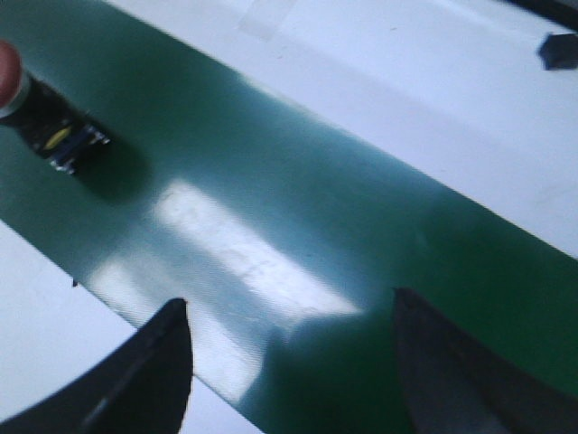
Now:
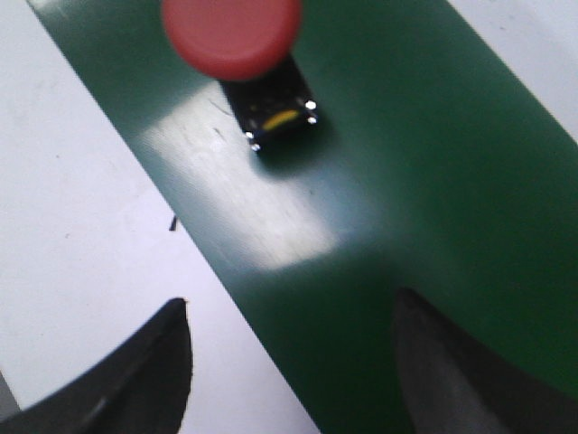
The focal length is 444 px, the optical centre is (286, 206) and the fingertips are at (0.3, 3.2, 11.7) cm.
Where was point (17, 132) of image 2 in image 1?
out of view
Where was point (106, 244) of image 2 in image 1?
[23, 317]
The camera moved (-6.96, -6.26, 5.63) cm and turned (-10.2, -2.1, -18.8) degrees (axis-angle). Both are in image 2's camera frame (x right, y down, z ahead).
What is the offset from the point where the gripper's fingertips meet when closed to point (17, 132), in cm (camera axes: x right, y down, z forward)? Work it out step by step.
Same point in image 1: out of view, so can't triangulate
Depth ≈ 27.8 cm
Right of the camera ≈ -16.6 cm
Down from the camera ≈ -4.6 cm
Offset = (right, down, depth) - fingertips = (-16.6, -4.6, 27.8) - (0.3, 3.2, 11.7) = (-16.9, -7.8, 16.1) cm
Between the fingers? no
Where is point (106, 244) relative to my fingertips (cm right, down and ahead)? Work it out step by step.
Same point in image 1: (23, 317)
Lens distortion: small
Corrected for the turn = (23, 317) rotated by (10.2, 2.1, 18.8) degrees = (39, 151)
Parallax in y = 151 - 244 = -93 px
Pixels from centre = 151 - 206 = -55 px
Depth = (focal length × move down - pixels from centre × move ahead) / parallax = (444 × (-6.26) - (-55) × 5.63) / (-93) = (-2779.44 - (-309.65)) / (-93) = -2469.79 / (-93) = 26.6 cm
Right of the camera = (x - centre x) × depth / focal length = (106 - 286) × 26.6 / 444 = -10.8 cm
Down from the camera = (y - centre y) × depth / focal length = (244 - 206) × 26.6 / 444 = 2.3 cm
Offset = (right, down, depth) - fingertips = (-10.8, 2.3, 26.6) - (0.3, 3.2, 11.7) = (-11.1, -0.9, 14.9) cm
Between the fingers? no
